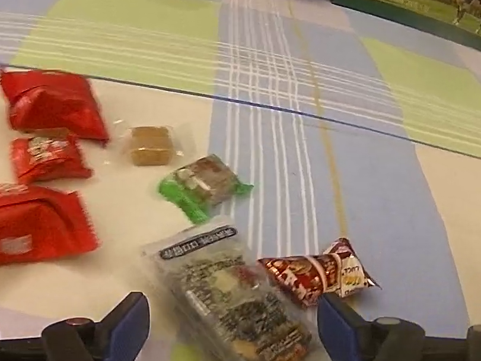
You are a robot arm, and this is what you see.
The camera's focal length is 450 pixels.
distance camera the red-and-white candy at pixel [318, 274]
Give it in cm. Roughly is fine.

18 cm

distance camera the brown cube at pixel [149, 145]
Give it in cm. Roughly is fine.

23 cm

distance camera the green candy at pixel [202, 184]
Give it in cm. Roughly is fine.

21 cm

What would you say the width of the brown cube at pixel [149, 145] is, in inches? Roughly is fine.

1 in

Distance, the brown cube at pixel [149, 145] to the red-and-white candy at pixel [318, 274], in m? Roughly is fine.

0.11 m

